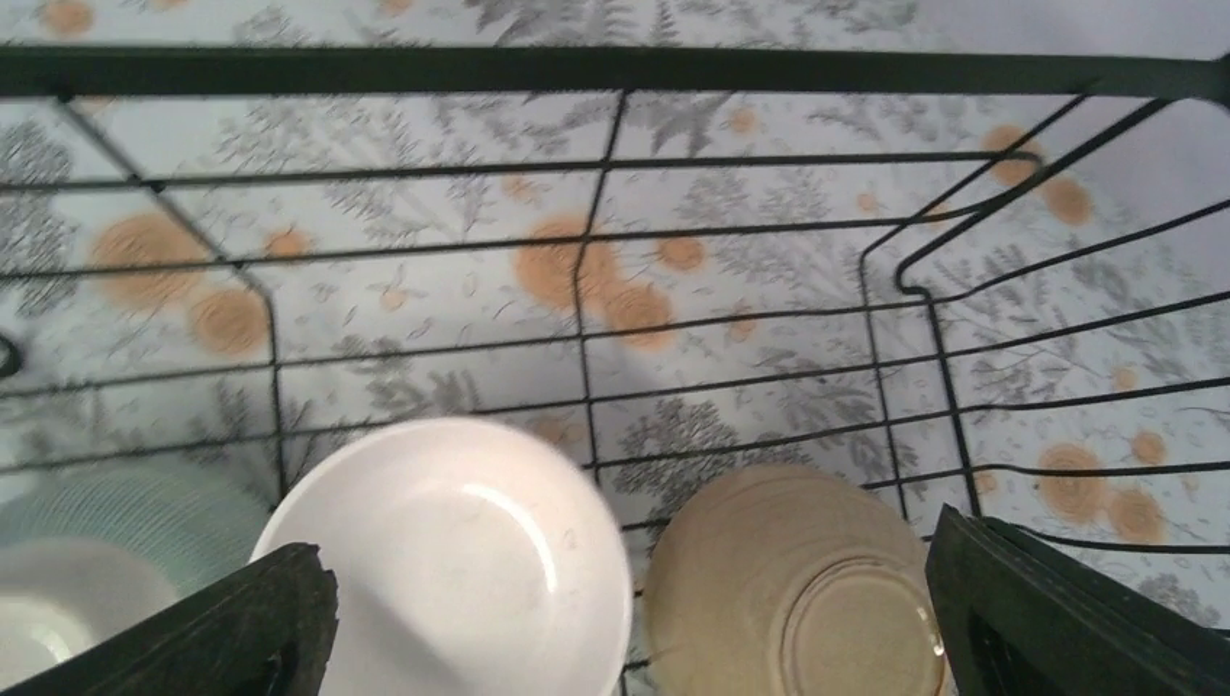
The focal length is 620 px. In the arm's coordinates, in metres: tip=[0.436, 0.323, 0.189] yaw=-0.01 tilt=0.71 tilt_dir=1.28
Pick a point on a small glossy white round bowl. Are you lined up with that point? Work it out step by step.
Small glossy white round bowl: pixel (459, 522)
Going straight down, the gripper lands at: (547, 534)
Gap right in the image: about -0.032 m
Gap up in the image: about 0.004 m
Image right, in the arm's axes = (cos(yaw), sin(yaw)) = (cos(-0.01), sin(-0.01)) = (1.000, -0.010)
Image up, in the arm's axes = (-sin(yaw), cos(yaw)) = (0.010, 1.000)
Move = gap right * image right + gap up * image up = -0.032 * (1.000, -0.010) + 0.004 * (0.010, 1.000) = (-0.032, 0.004) m
New position = tip + move = (0.436, 0.323) + (-0.032, 0.004) = (0.404, 0.327) m
Distance to move = sqrt((-0.032)^2 + 0.004^2) = 0.032 m
Lined up (within 0.02 m)? 0.032 >= 0.02, so no
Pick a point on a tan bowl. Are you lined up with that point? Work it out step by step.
Tan bowl: pixel (788, 605)
Going straight down, the gripper lands at: (547, 534)
Gap right in the image: about 0.070 m
Gap up in the image: about -0.020 m
Image right, in the arm's axes = (cos(yaw), sin(yaw)) = (cos(-0.01), sin(-0.01)) = (1.000, -0.010)
Image up, in the arm's axes = (-sin(yaw), cos(yaw)) = (0.010, 1.000)
Move = gap right * image right + gap up * image up = 0.070 * (1.000, -0.010) + (-0.020) * (0.010, 1.000) = (0.070, -0.021) m
New position = tip + move = (0.436, 0.323) + (0.070, -0.021) = (0.506, 0.302) m
Distance to move = sqrt(0.070^2 + (-0.021)^2) = 0.073 m
Lined up (within 0.02 m)? 0.073 >= 0.02, so no
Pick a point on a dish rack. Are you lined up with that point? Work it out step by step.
Dish rack: pixel (61, 73)
Going straight down, the gripper lands at: (547, 534)
Gap right in the image: about -0.103 m
Gap up in the image: about 0.087 m
Image right, in the arm's axes = (cos(yaw), sin(yaw)) = (cos(-0.01), sin(-0.01)) = (1.000, -0.010)
Image up, in the arm's axes = (-sin(yaw), cos(yaw)) = (0.010, 1.000)
Move = gap right * image right + gap up * image up = -0.103 * (1.000, -0.010) + 0.087 * (0.010, 1.000) = (-0.102, 0.088) m
New position = tip + move = (0.436, 0.323) + (-0.102, 0.088) = (0.334, 0.411) m
Distance to move = sqrt((-0.102)^2 + 0.088^2) = 0.135 m
Lined up (within 0.02 m)? 0.135 >= 0.02, so no
